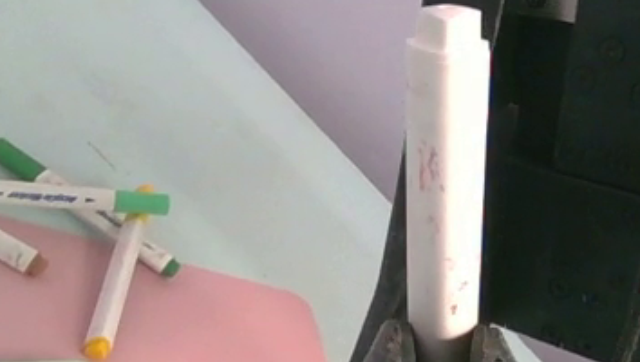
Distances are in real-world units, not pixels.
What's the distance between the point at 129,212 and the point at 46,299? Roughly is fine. 7 centimeters.
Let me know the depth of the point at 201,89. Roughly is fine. 67 centimeters.
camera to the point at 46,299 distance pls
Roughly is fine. 43 centimeters.
